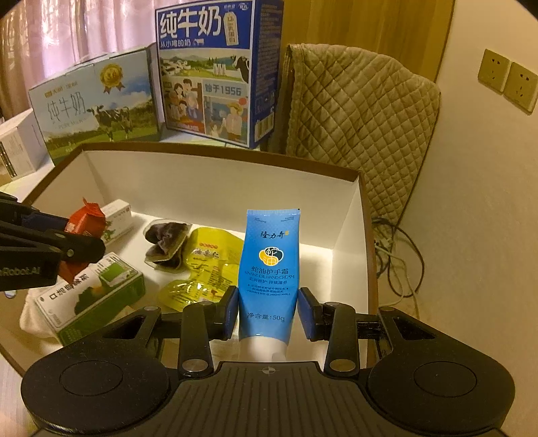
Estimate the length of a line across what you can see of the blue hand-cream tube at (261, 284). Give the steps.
Actual span ≈ 3.6 cm
Edges: (238, 284), (298, 285)
Span in the image = √((298 - 238)² + (285 - 284)²) = 60 px
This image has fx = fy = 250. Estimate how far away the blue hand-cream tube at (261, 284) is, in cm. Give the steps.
Depth = focal length × actual span / span in the image = 250 × 3.6 / 60 = 15.0 cm
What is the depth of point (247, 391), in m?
0.049
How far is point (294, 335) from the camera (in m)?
0.237
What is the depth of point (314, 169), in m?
0.230
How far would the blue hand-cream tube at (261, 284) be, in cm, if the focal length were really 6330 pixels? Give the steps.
Depth = focal length × actual span / span in the image = 6330 × 3.6 / 60 = 379.8 cm
